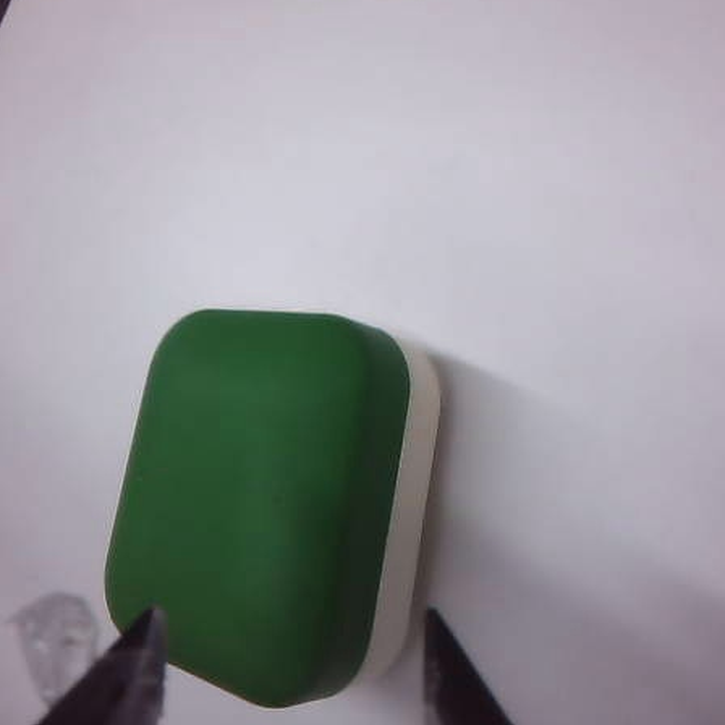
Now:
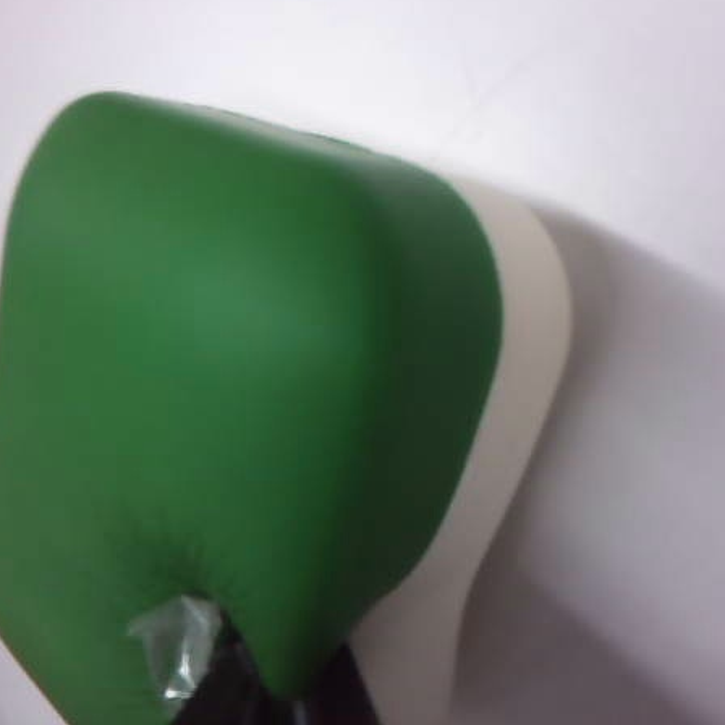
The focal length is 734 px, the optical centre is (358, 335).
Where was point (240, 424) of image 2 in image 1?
[238, 446]
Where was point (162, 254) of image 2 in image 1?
[202, 380]
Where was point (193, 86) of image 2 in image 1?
[178, 303]
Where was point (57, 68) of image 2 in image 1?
[75, 289]
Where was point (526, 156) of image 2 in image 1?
hidden
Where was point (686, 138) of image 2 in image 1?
[429, 334]
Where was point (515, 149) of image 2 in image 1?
hidden
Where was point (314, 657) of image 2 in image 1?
on the gripper
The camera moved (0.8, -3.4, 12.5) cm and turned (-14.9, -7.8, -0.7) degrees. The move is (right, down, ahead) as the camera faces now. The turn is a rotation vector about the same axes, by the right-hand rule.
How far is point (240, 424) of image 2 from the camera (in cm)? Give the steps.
In image 1: (238, 446)
Lens distortion: small
Corrected for the turn = (238, 446) rotated by (14.9, 7.8, 0.7) degrees = (340, 253)
Disparity in y = 253 - 424 = -171 px
Pixels from centre = 253 - 335 = -82 px
Depth = (focal length × move down - pixels from centre × move ahead) / disparity = (734 × (-3.4) - (-82) × 12.5) / (-171) = (-2495.6 - (-1025)) / (-171) = -1470.6 / (-171) = 8.6 cm
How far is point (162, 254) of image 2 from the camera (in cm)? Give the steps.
In image 1: (202, 380)
Lens distortion: small
Corrected for the turn = (202, 380) rotated by (14.9, 7.8, 0.7) degrees = (303, 187)
Disparity in x = 303 - 162 = 141 px
Pixels from centre = 303 - 358 = -55 px
Depth = (focal length × move right - pixels from centre × move ahead) / disparity = (734 × 0.8 - (-55) × 12.5) / 141 = (587.2 - (-687.5)) / 141 = 1274.7 / 141 = 9.0 cm
